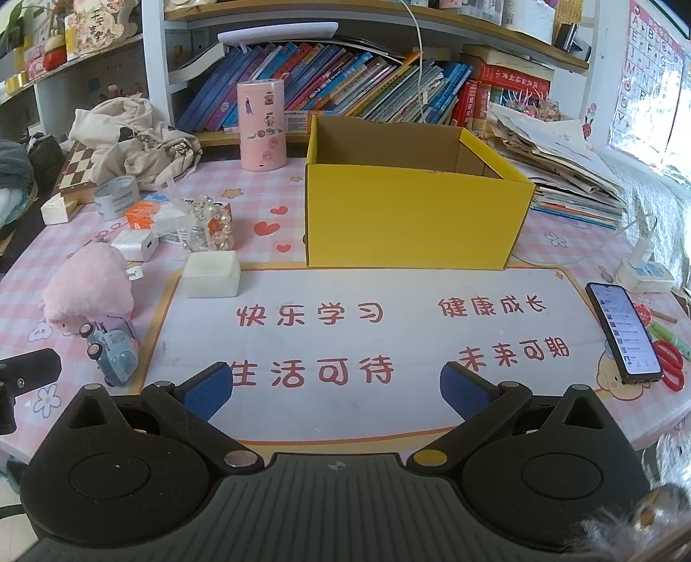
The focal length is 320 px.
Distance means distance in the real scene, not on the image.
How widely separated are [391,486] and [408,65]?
72.2 centimetres

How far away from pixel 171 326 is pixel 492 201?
0.34 m

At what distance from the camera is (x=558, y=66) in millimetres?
514

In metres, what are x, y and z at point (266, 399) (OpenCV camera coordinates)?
(-0.052, 0.086, 0.234)

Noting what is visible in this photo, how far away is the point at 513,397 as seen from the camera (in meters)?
0.08

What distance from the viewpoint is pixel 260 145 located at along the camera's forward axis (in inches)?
20.05

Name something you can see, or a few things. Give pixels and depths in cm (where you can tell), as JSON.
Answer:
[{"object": "pearl string", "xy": [218, 229]}, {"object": "open yellow cardboard box", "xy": [410, 225], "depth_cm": 31.5}, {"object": "small grey-blue toy car", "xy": [112, 352], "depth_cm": 21.0}, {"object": "tape roll", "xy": [115, 197], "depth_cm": 40.9}, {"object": "pink plush toy", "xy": [89, 283], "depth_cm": 23.4}, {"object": "white block", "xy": [212, 273], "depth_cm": 29.5}]

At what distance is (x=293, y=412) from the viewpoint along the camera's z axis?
22.8 cm

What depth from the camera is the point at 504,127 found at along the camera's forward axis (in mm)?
497

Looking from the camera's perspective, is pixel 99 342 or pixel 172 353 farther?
pixel 172 353

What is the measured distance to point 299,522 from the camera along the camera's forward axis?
4.0 cm

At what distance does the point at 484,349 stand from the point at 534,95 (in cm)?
69.2

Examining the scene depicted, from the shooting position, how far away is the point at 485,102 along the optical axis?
623mm

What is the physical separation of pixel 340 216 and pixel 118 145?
1.483 ft

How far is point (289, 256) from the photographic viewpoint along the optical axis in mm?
365

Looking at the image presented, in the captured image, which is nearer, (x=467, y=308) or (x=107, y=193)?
(x=467, y=308)

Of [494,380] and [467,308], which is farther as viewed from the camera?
[467,308]

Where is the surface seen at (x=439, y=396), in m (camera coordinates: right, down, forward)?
(0.085, 0.087, 0.240)
